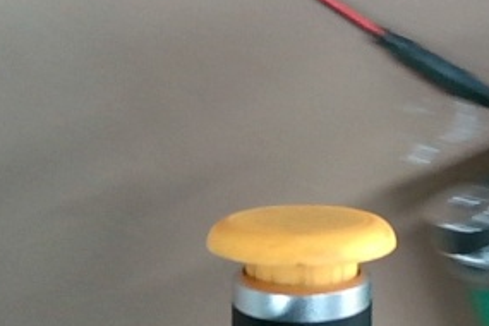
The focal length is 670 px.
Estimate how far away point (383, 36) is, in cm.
26.3
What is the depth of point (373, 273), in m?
0.30
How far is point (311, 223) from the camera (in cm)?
14.3
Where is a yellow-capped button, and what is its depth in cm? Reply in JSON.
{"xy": [306, 247], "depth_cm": 13.2}
